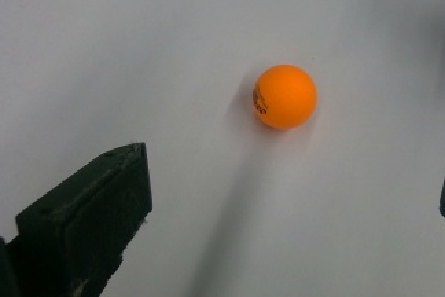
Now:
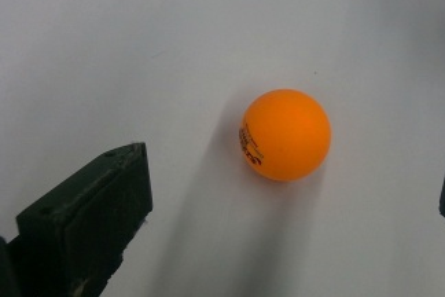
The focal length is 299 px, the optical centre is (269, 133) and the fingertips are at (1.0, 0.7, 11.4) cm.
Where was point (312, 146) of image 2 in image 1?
[303, 104]
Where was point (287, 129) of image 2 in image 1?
[285, 90]
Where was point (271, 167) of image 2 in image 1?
[273, 116]
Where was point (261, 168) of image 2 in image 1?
[266, 116]
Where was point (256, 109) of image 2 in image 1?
[265, 77]
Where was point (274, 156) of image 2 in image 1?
[275, 108]
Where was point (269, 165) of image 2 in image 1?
[272, 115]
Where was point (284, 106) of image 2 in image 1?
[285, 76]
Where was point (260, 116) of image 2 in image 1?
[267, 81]
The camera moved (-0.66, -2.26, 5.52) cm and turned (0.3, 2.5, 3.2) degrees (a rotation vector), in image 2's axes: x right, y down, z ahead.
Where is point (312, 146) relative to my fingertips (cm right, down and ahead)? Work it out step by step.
In image 1: (303, 104)
Lens distortion: small
With the camera's turn undone = (303, 104) rotated by (-0.3, -2.5, -3.2) degrees = (288, 104)
Parallax in y = 104 - 146 = -42 px
Pixels from centre = 104 - 133 = -29 px
Depth = (focal length * move down - pixels from centre * move ahead) / parallax = (299 * (-2.26) - (-29) * 5.52) / (-42) = (-675.74 - (-160.08)) / (-42) = -515.66 / (-42) = 12.3 cm
Right of the camera = (x - centre x) * depth / focal length = (312 - 269) * 12.3 / 299 = 1.8 cm
Down from the camera = (y - centre y) * depth / focal length = (146 - 133) * 12.3 / 299 = 0.5 cm
From the fingertips = (right, down, depth) - fingertips = (1.8, 0.5, 12.3) - (1.0, 0.7, 11.4) = (0.8, -0.2, 0.9) cm
Is that point where the fingertips would close? maybe
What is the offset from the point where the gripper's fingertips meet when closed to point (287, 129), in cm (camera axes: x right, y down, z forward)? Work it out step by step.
In image 1: (285, 90)
Lens distortion: small
With the camera's turn undone = (285, 90) rotated by (-0.3, -2.5, -3.2) degrees = (270, 91)
Parallax in y = 91 - 129 = -38 px
Pixels from centre = 91 - 133 = -42 px
Depth = (focal length * move down - pixels from centre * move ahead) / parallax = (299 * (-2.26) - (-42) * 5.52) / (-38) = (-675.74 - (-231.84)) / (-38) = -443.9 / (-38) = 11.7 cm
Right of the camera = (x - centre x) * depth / focal length = (287 - 269) * 11.7 / 299 = 0.7 cm
Down from the camera = (y - centre y) * depth / focal length = (129 - 133) * 11.7 / 299 = -0.2 cm
From the fingertips = (right, down, depth) - fingertips = (0.7, -0.2, 11.7) - (1.0, 0.7, 11.4) = (-0.3, -0.9, 0.3) cm
Is that point where the fingertips would close? maybe
